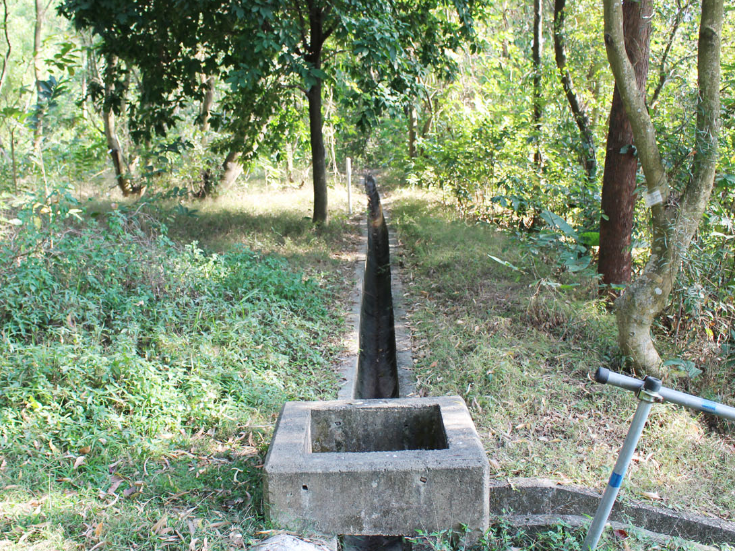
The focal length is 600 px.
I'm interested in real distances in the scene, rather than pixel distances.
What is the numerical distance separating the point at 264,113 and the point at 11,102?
13.2 meters

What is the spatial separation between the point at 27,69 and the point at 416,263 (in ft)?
50.5

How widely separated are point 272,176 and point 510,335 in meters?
11.2

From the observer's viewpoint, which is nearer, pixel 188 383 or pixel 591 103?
pixel 188 383

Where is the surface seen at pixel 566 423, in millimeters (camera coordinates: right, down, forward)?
(1469, 1095, 4539)

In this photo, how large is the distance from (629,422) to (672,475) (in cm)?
61

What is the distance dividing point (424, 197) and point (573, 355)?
33.5 feet

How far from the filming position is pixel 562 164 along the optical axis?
358 inches

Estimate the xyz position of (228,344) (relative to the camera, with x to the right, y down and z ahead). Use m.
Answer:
(-1.24, 0.61, 5.30)

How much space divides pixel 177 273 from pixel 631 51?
4902mm

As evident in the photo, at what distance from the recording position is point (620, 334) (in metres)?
5.24

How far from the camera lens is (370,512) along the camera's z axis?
10.8ft

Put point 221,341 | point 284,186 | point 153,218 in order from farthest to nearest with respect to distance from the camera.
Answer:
1. point 284,186
2. point 153,218
3. point 221,341

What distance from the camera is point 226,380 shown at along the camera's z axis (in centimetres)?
476

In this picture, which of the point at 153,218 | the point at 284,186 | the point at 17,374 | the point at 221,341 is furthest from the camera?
the point at 284,186

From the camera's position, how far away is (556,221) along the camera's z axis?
597 cm

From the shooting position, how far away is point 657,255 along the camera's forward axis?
5.03 metres

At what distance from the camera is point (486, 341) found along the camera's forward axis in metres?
5.73

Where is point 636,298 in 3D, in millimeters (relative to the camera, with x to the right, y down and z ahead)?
(2187, 190, 5037)

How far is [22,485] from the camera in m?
3.33

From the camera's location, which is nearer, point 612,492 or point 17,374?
point 612,492

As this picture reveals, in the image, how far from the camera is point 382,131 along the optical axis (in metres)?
21.2

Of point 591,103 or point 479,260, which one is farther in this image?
point 591,103
